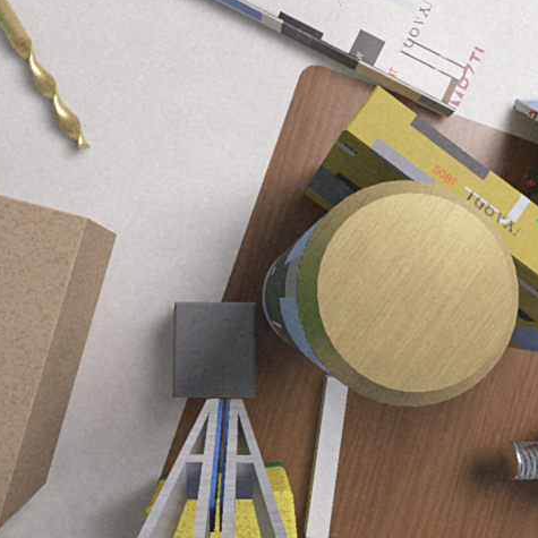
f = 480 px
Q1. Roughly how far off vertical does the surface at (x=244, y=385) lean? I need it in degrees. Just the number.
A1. 90

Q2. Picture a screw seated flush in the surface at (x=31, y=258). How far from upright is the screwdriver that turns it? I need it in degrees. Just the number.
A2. 0

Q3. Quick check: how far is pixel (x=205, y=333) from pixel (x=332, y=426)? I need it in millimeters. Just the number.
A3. 78

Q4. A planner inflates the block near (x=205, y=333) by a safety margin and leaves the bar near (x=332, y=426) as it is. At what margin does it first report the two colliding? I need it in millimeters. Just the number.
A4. 35

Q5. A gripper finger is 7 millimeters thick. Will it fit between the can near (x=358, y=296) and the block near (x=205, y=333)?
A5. no

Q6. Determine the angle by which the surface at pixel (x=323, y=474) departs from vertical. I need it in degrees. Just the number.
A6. 90

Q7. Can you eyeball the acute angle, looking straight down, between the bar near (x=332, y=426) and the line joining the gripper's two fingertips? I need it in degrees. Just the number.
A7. 82

